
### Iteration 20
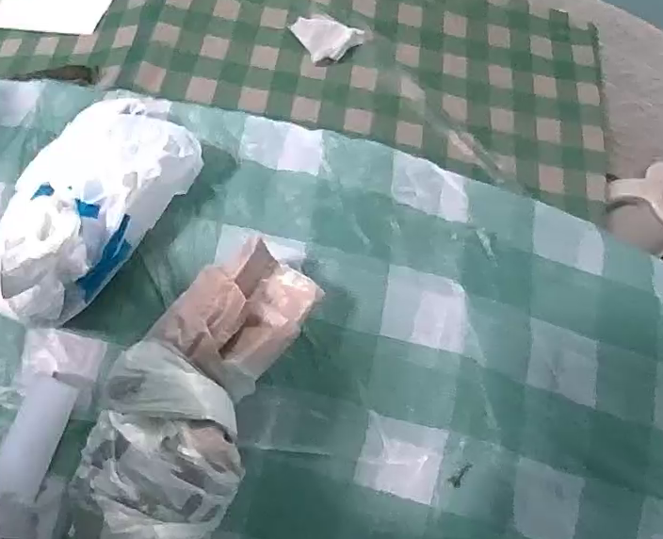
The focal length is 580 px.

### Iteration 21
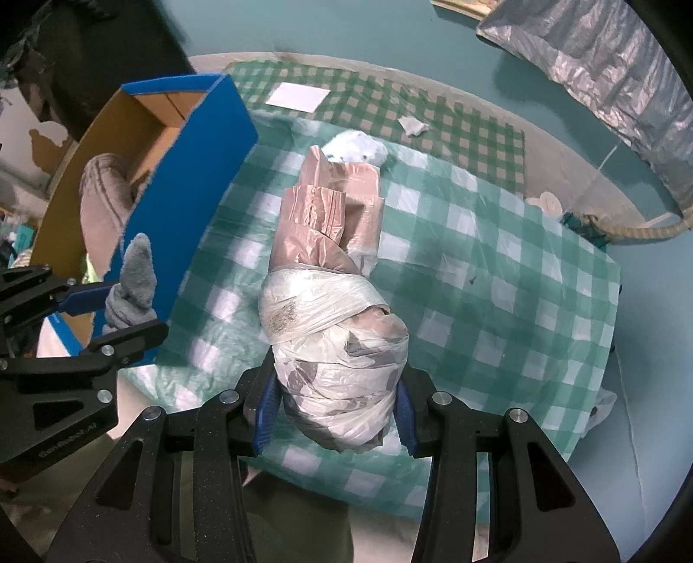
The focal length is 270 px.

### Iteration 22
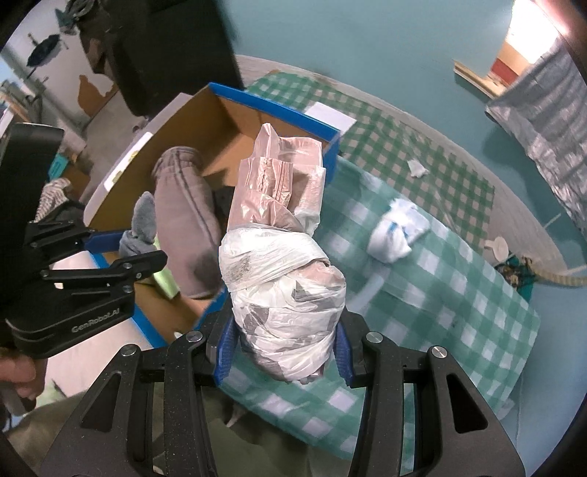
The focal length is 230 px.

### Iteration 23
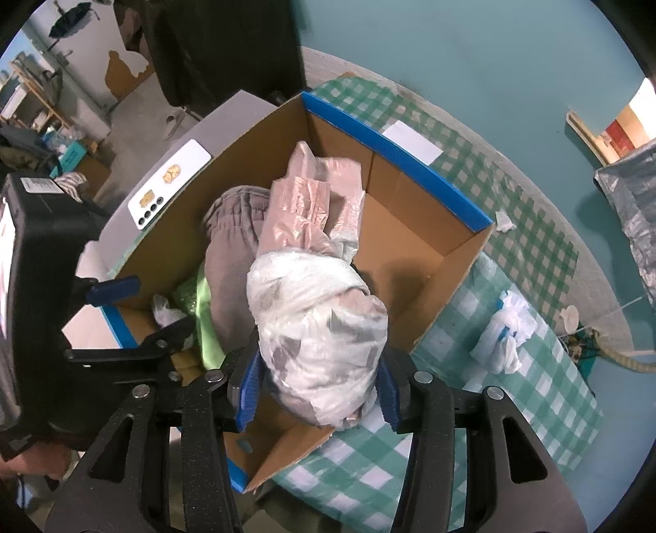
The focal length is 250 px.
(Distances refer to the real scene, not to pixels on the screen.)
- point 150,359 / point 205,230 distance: 0.162 meters
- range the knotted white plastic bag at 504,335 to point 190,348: 0.364 meters
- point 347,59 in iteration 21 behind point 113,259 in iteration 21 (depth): 0.510 meters
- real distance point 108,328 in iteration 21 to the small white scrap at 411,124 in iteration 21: 0.794 meters
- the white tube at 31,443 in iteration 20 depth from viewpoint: 0.183 meters
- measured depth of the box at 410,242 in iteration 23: 0.286 meters
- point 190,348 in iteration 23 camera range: 0.265 meters
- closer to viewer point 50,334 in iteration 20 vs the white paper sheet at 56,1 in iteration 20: point 50,334 in iteration 20
